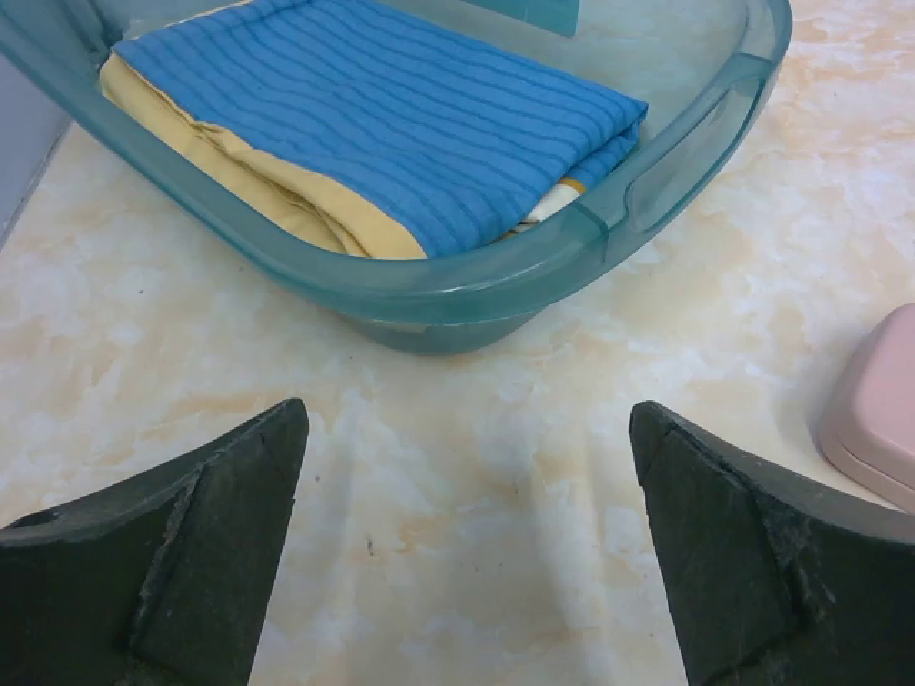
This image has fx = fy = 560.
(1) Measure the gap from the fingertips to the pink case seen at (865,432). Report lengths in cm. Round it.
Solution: 13
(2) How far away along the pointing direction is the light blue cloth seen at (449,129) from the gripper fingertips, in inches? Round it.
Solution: 7
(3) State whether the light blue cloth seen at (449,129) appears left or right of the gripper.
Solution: left
